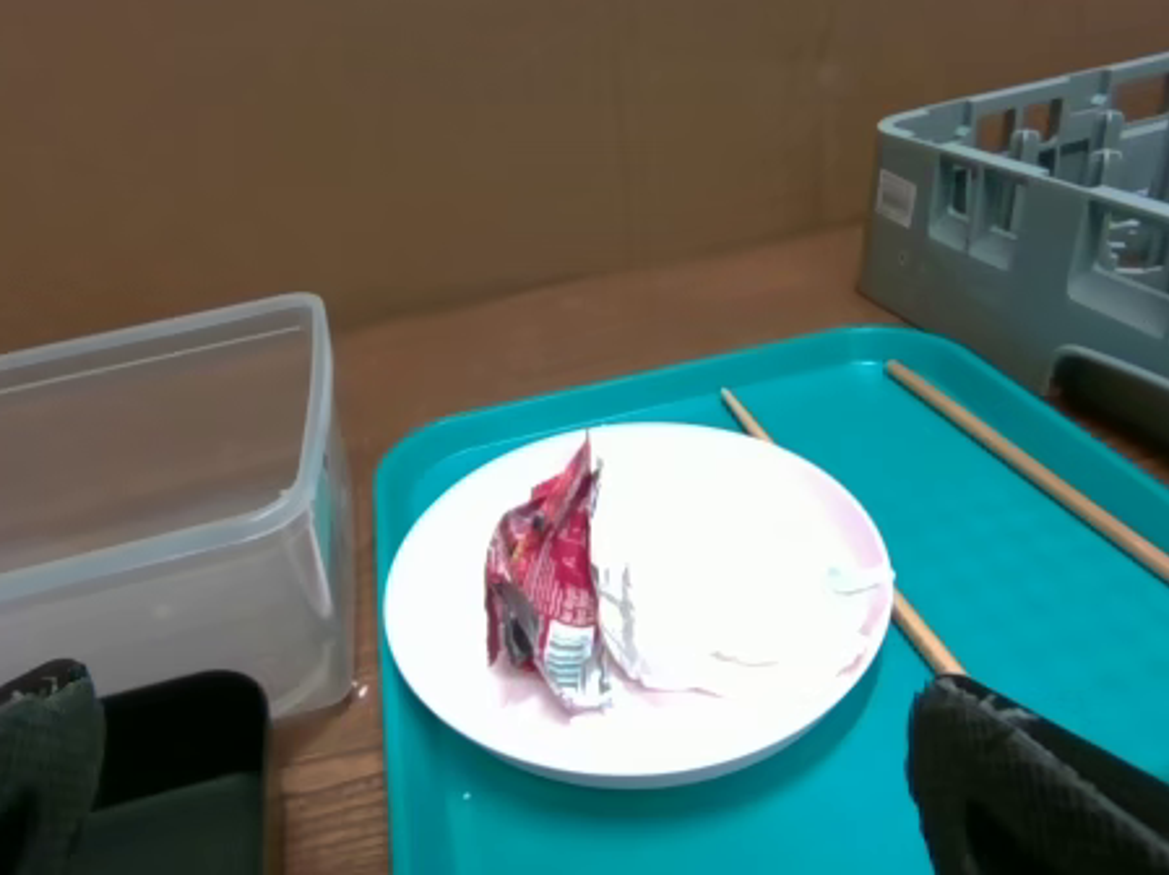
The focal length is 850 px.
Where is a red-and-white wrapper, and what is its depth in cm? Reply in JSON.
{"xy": [540, 574], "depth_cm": 28.2}
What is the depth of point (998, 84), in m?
0.60
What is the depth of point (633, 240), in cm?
61.8
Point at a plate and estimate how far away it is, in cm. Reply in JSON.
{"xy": [667, 740], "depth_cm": 27.0}
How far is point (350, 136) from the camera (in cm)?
55.7
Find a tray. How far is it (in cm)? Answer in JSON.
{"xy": [1066, 626], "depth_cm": 28.9}
